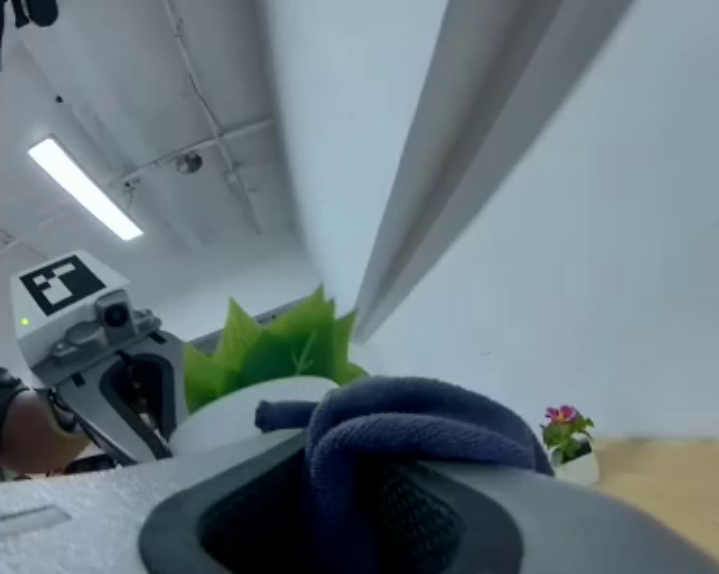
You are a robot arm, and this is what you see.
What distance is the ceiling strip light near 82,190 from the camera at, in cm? 149.2 centimetres from the camera.
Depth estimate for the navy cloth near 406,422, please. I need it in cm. Roughly 7.9 centimetres.
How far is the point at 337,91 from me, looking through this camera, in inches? It's roughly 30.8 inches from the lens.
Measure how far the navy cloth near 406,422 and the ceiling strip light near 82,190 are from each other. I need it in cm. About 250.6 centimetres.
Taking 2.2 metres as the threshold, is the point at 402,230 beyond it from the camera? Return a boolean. False
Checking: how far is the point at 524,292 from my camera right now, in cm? Roughly 63.0 centimetres from the viewpoint.
